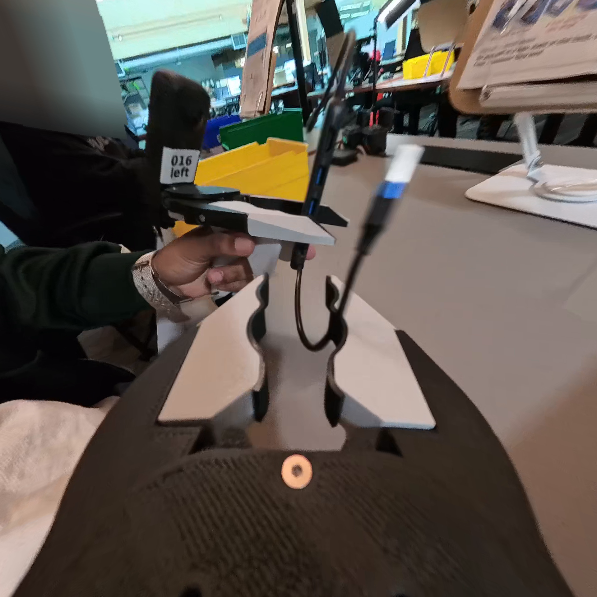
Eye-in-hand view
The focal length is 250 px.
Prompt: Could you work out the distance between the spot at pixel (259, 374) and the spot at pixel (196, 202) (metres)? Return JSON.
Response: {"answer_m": 0.172}

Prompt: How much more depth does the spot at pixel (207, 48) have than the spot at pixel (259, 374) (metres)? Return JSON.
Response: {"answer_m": 4.856}

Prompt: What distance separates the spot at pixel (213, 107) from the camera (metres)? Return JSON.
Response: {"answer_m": 4.263}

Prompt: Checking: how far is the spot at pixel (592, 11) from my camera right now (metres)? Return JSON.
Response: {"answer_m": 0.241}

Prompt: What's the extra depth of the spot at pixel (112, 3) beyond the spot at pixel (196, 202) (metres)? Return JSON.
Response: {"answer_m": 3.859}

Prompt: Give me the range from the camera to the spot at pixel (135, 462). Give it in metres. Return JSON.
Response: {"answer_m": 0.055}

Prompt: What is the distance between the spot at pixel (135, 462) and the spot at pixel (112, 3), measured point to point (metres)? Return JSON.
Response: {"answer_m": 6.930}

